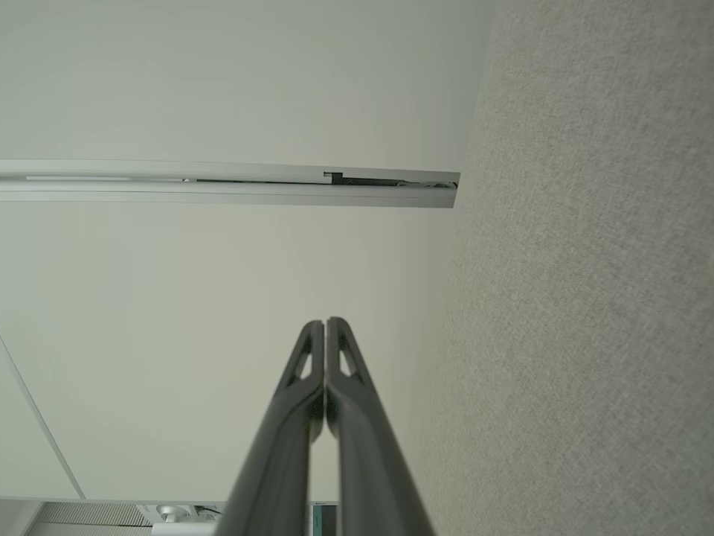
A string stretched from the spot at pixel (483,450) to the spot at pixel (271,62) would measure 61 cm.
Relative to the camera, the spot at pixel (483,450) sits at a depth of 28 cm.
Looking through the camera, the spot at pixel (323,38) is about 60 cm away.
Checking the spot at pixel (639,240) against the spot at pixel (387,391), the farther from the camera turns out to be the spot at pixel (387,391).
